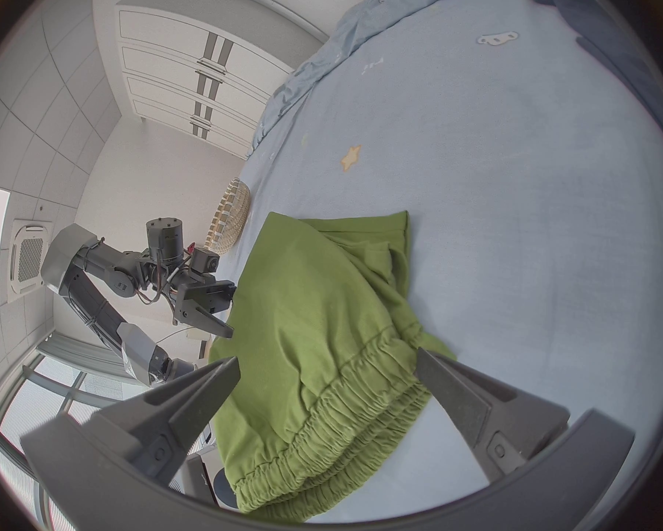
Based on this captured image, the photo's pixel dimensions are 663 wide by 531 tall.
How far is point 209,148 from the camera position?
6.354 ft

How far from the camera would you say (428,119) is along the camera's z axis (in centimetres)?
13.8

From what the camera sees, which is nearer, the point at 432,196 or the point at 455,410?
the point at 455,410

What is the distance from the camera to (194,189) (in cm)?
214.3

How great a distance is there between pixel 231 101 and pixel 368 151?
1.82 m

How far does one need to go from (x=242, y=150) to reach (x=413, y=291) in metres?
2.57

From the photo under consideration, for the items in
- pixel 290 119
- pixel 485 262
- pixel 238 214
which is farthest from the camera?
pixel 290 119

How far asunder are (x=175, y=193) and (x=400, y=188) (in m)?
3.05

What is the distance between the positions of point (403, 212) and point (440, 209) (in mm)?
26

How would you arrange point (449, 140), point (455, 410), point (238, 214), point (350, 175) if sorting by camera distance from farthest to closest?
point (238, 214) > point (350, 175) > point (449, 140) > point (455, 410)

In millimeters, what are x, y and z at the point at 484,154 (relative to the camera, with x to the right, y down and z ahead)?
(104, -74, 97)

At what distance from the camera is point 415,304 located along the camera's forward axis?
0.11 metres

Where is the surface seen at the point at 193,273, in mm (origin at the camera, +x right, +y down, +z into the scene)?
(-199, 12, 236)

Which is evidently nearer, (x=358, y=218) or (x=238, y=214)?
(x=358, y=218)

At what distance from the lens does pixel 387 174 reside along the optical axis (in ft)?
0.53

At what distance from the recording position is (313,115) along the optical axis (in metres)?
0.37

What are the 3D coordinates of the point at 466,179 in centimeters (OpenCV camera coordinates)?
(9.0, -5.6, 10.6)

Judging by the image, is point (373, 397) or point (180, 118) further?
point (180, 118)

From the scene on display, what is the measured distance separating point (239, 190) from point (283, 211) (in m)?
0.26

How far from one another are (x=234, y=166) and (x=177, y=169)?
786 millimetres

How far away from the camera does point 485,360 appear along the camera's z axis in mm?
75

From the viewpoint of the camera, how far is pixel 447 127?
4.82 inches

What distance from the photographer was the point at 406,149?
5.91 inches
